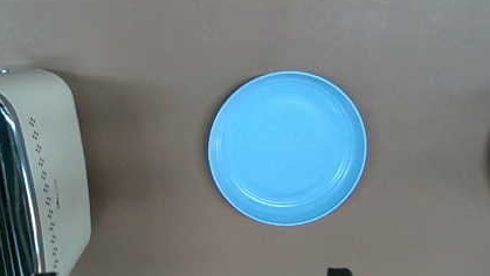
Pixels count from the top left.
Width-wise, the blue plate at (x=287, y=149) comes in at 19.9 cm.
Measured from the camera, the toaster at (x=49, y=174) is 44.6 cm away.
